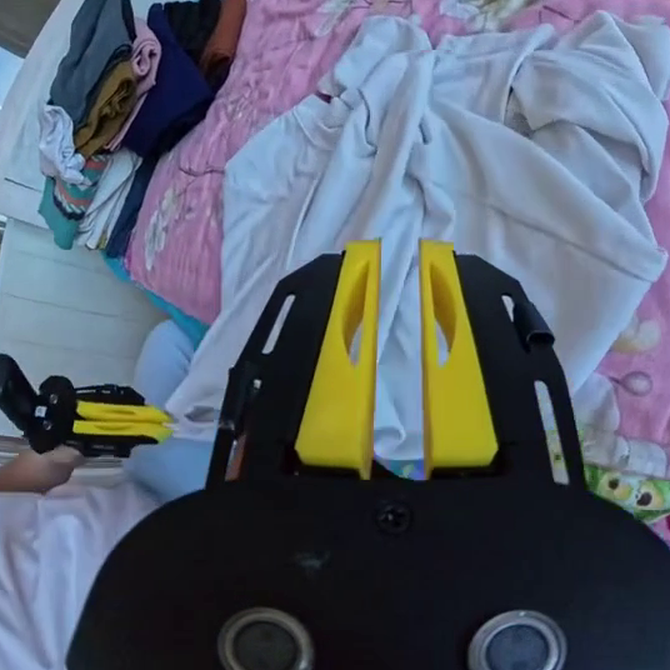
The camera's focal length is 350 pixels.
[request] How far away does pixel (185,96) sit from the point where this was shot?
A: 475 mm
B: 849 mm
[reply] A
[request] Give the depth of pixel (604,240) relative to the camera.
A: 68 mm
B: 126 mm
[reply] B
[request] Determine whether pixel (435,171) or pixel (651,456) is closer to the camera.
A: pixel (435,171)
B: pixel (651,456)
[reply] B
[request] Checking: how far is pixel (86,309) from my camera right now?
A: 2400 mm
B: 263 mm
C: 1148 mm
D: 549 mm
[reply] C
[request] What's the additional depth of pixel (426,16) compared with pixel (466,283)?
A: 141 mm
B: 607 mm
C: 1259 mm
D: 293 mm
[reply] A
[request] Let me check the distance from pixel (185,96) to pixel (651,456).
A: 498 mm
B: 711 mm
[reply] B
